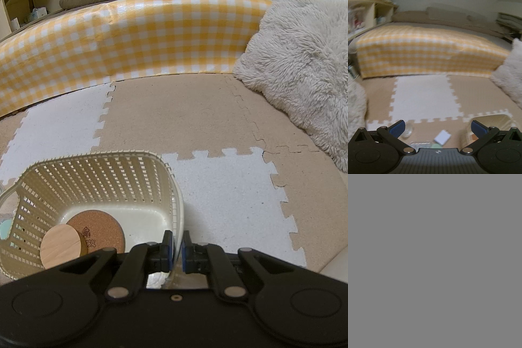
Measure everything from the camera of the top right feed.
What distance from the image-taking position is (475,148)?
0.187 ft

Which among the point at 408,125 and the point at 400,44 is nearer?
the point at 408,125

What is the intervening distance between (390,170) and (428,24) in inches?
61.18

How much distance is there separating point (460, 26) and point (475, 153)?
1655mm

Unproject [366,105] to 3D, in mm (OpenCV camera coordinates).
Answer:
(-261, 61, 307)

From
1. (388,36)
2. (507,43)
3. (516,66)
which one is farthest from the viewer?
(507,43)

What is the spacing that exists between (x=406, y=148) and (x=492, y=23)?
2293mm

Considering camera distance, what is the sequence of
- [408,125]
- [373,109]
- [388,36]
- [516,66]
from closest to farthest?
1. [408,125]
2. [373,109]
3. [388,36]
4. [516,66]

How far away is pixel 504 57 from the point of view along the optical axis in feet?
1.68

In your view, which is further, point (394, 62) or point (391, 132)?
point (394, 62)

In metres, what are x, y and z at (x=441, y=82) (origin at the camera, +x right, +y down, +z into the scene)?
(0.036, -0.022, 0.526)

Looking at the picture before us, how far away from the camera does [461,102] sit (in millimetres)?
434

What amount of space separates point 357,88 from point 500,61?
768 mm

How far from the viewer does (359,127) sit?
0.730 feet

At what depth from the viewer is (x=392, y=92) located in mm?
437

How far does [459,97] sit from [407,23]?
4.257 ft

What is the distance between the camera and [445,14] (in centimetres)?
129.3

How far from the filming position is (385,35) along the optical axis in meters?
0.39

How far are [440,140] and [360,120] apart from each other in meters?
0.27

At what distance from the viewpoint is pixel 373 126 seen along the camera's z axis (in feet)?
0.97

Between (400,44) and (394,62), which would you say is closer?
(400,44)

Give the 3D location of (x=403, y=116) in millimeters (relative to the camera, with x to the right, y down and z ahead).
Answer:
(-120, 109, 349)

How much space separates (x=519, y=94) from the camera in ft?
1.41
